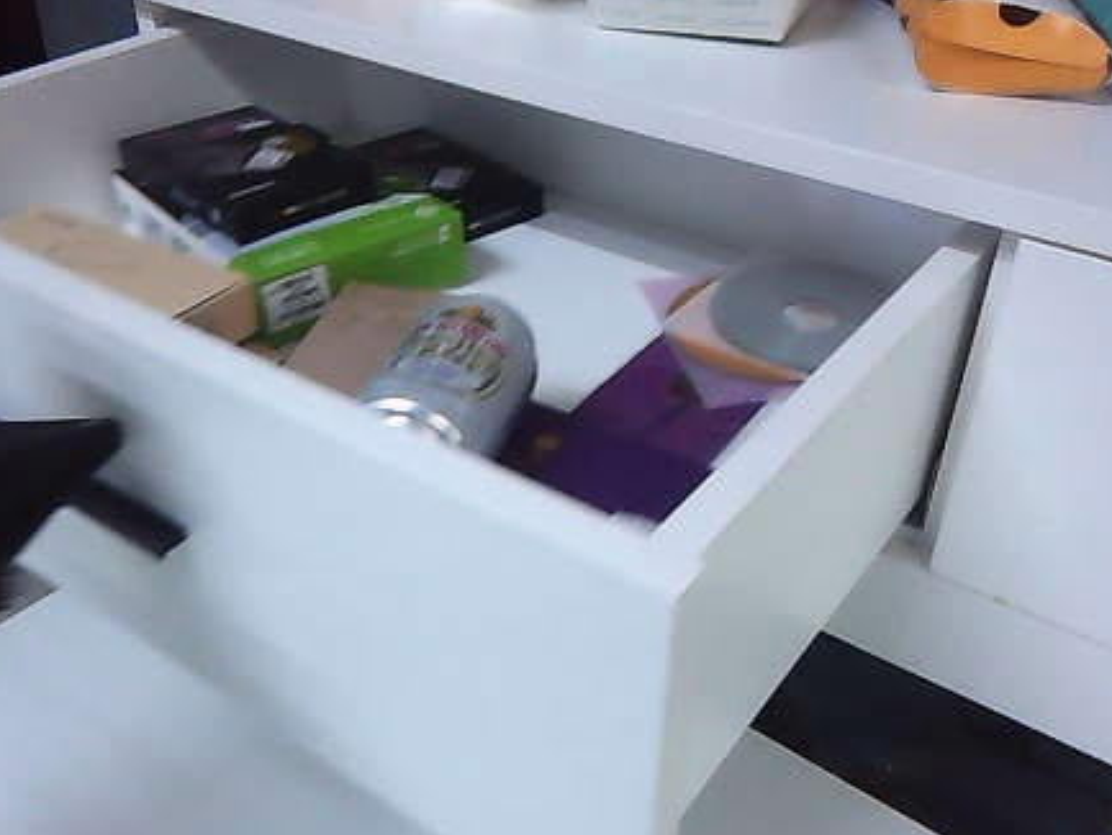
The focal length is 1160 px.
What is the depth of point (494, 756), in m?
0.416
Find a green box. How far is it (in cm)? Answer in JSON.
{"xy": [399, 242], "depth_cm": 67.6}
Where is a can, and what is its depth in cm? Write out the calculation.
Location: (455, 384)
Edge pixels: (404, 341), (522, 403)
Apparent size = sqrt((522 - 404)**2 + (403 - 341)**2) = 133 px
Real size ~ 6.5 cm
Distance from the camera = focal length * real size / apparent size = 1160 * 6.5 / 133 = 56.7 cm
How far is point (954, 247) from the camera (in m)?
0.516
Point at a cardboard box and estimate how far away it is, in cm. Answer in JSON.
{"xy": [209, 296], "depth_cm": 58.4}
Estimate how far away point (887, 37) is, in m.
0.641
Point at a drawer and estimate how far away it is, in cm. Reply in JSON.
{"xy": [535, 669], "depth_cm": 37.5}
